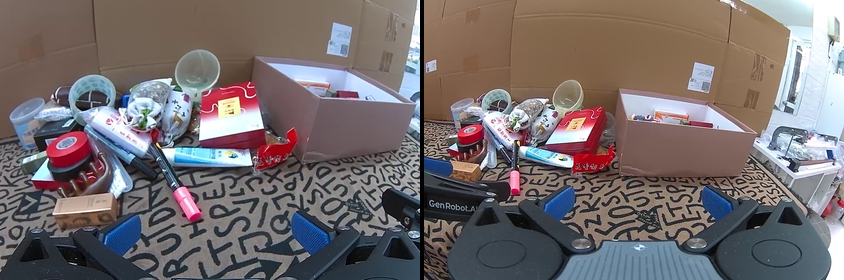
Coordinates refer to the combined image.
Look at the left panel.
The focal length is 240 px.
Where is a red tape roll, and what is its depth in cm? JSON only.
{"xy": [68, 147], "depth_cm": 30.5}
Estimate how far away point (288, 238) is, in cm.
25.8
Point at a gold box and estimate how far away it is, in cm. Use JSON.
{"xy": [86, 208], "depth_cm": 24.9}
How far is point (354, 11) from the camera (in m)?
0.487
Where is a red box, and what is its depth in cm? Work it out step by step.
Location: (231, 114)
Endpoints: (200, 121), (260, 114)
Size in the image = √((260 - 200)² + (121 - 114)²) = 60 px
Real size ≈ 10.0 cm
Depth = focal length · real size / size in the image = 240 · 10.0 / 60 = 40.0 cm
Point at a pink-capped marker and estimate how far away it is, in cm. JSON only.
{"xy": [175, 184], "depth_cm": 30.0}
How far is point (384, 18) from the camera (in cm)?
51.4
